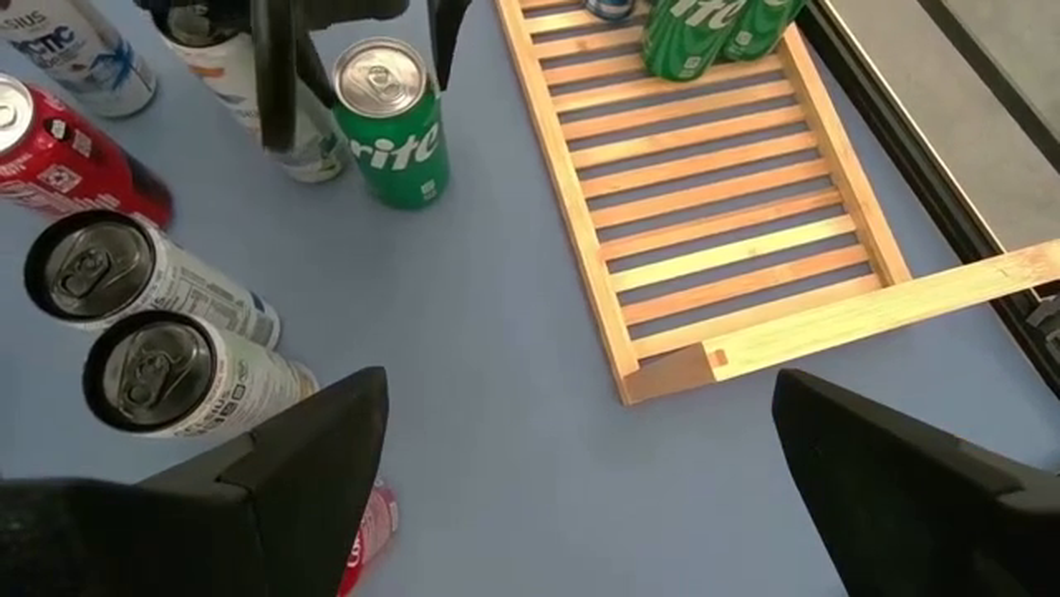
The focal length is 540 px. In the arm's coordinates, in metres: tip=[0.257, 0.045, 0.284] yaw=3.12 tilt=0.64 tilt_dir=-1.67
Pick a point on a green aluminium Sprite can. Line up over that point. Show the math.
Green aluminium Sprite can: at (388, 113)
Where the gripper would land: (530, 439)
Gap right in the picture ≈ -0.089 m
Gap up in the picture ≈ 0.179 m
Picture right, in the arm's axes = (cos(yaw), sin(yaw)) = (cos(3.12), sin(3.12)) = (-1.000, 0.022)
Picture up, in the arm's axes = (-sin(yaw), cos(yaw)) = (-0.022, -1.000)
Move = gap right × picture right + gap up × picture up = -0.089 × (-1.000, 0.022) + 0.179 × (-0.022, -1.000) = (0.085, -0.181) m
Goal = tip + move = (0.257, 0.045) + (0.085, -0.181) = (0.342, -0.136) m
Distance to move = √(0.085² + (-0.181)²) = 0.200 m
Lined up already (within 0.02 m)? 0.200 ≥ 0.02, so no
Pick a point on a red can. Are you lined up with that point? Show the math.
Red can: at (68, 171)
Where the gripper would land: (530, 439)
Gap right in the picture ≈ -0.274 m
Gap up in the picture ≈ 0.145 m
Picture right, in the arm's axes = (cos(yaw), sin(yaw)) = (cos(3.12), sin(3.12)) = (-1.000, 0.022)
Picture up, in the arm's axes = (-sin(yaw), cos(yaw)) = (-0.022, -1.000)
Move = gap right × picture right + gap up × picture up = -0.274 × (-1.000, 0.022) + 0.145 × (-0.022, -1.000) = (0.271, -0.151) m
Goal = tip + move = (0.257, 0.045) + (0.271, -0.151) = (0.528, -0.106) m
Distance to move = √(0.271² + (-0.151)²) = 0.310 m
Lined up (within 0.02 m)? 0.310 ≥ 0.02, so no
